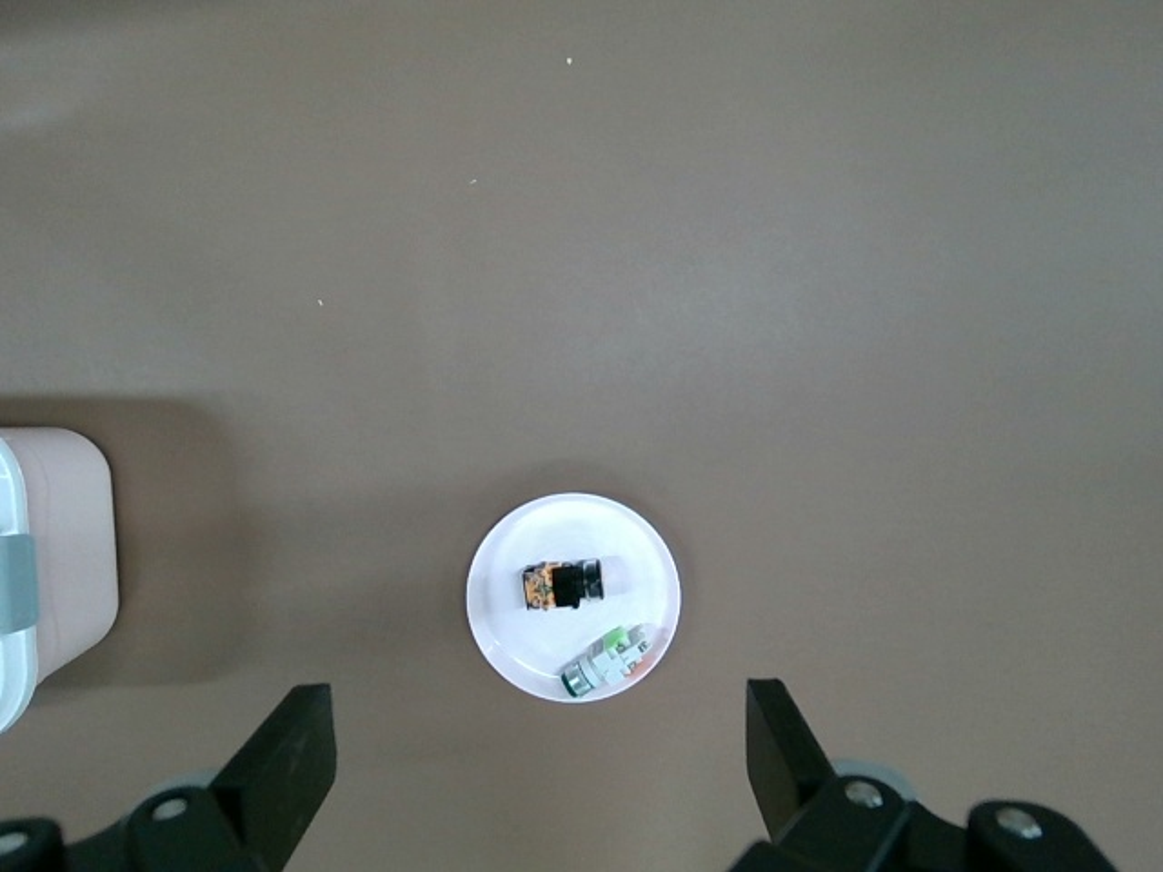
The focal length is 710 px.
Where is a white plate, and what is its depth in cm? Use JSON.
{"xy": [527, 644], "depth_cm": 62.2}
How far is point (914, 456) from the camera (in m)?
0.613
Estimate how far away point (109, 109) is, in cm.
59.6
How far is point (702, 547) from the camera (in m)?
0.619
